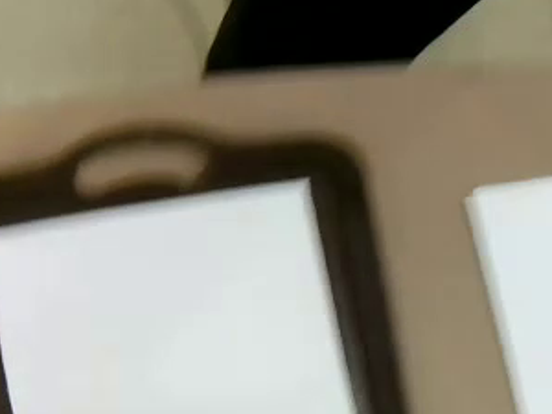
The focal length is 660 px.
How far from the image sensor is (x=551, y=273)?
1.604 ft

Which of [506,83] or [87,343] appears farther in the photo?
[506,83]

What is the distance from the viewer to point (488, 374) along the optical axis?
0.455 meters

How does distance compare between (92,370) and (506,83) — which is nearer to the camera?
(92,370)

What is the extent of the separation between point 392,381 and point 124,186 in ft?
0.719

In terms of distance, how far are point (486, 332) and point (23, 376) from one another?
12.81 inches

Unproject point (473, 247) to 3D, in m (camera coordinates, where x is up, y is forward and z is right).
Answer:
(-0.028, 0.479, 0.147)

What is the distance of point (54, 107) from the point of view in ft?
1.443

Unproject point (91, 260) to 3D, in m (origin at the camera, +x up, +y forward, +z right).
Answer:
(-0.032, 0.418, -0.120)

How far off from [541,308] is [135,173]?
31.8cm

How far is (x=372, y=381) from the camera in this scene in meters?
0.427

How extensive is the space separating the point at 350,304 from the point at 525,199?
6.93 inches

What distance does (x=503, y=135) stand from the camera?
1.683 ft

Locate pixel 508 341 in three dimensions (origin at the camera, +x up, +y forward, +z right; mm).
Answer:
(-98, 465, 173)

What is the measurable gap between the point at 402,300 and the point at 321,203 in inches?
3.51

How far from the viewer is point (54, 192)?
421mm

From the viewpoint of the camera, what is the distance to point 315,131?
474mm

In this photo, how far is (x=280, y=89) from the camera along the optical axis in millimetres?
480

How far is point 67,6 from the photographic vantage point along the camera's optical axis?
4.886 ft

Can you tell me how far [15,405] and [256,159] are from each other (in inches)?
8.88
